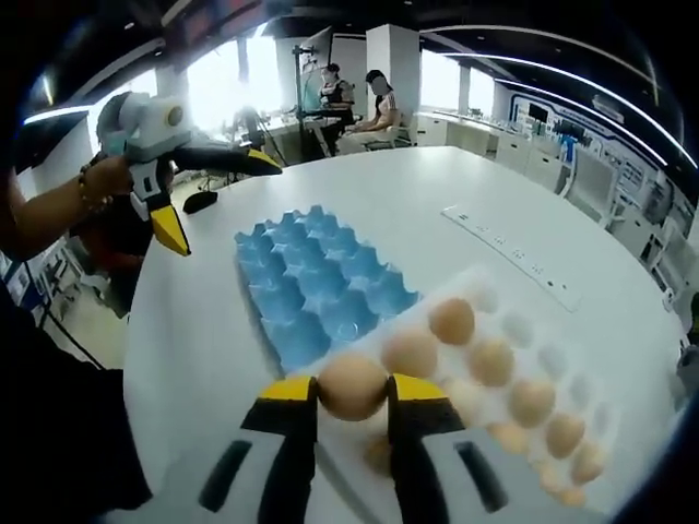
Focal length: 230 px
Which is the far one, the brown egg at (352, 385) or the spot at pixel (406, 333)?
spot at pixel (406, 333)
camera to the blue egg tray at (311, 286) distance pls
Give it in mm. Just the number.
231
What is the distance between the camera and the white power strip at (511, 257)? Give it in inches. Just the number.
11.9
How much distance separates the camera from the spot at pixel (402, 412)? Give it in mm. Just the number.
72
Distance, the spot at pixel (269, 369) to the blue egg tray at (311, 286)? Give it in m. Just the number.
0.094
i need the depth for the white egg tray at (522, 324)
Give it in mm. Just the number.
178
